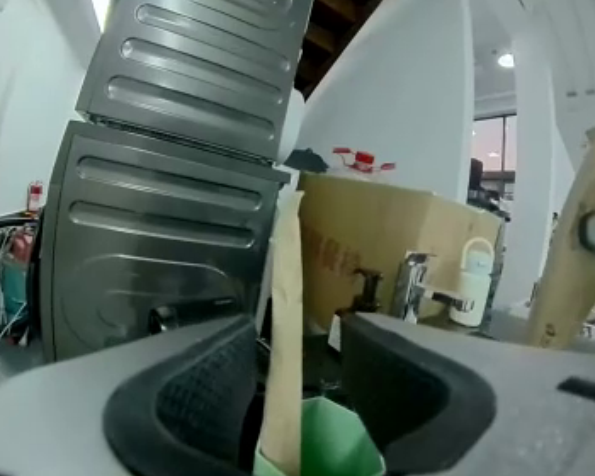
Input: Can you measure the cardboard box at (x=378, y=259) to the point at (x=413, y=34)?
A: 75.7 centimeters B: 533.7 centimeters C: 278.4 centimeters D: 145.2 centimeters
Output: D
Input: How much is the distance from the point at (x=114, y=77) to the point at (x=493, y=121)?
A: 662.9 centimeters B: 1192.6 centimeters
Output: A
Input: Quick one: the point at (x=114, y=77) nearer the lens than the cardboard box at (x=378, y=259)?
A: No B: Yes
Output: B
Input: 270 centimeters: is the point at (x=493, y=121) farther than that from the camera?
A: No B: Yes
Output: B
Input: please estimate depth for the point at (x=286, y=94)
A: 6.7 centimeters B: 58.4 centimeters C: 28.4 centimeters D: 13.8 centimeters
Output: B
